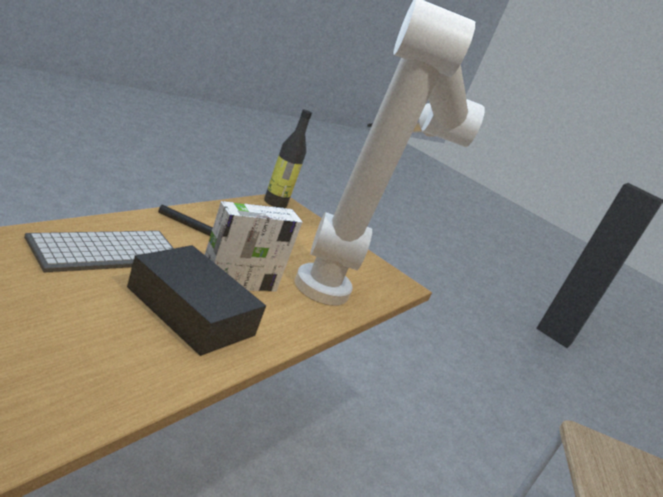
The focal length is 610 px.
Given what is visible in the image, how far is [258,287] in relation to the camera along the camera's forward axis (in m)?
1.403

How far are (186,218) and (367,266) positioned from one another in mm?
519

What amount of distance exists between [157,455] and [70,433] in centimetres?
94.6

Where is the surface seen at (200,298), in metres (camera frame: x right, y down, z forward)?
(-0.248, 0.095, 1.160)

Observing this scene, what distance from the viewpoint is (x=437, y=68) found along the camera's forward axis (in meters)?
1.152

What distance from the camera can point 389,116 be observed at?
4.012 feet

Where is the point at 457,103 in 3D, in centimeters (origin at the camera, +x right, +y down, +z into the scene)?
(28.0, -32.0, 136.1)

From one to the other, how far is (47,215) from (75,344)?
183.4 cm

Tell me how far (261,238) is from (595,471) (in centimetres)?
110.6

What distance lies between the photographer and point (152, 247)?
1.380 m

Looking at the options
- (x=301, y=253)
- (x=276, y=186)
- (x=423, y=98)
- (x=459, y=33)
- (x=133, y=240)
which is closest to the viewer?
(x=459, y=33)

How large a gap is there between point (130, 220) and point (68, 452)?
72.8 cm

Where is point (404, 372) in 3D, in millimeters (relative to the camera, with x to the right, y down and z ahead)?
(306, 522, 2591)

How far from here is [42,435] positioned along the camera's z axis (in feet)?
2.849

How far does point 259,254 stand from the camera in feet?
4.439

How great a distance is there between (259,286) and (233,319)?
9.98 inches

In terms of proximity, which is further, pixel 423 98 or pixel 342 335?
pixel 342 335

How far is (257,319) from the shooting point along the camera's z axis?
4.012ft

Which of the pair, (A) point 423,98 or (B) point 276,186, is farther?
(B) point 276,186

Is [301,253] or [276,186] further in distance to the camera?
[276,186]

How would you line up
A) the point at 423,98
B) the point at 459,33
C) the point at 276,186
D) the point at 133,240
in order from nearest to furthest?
the point at 459,33, the point at 423,98, the point at 133,240, the point at 276,186

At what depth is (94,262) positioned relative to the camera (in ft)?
4.122

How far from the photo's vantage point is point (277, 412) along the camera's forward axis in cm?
210.0
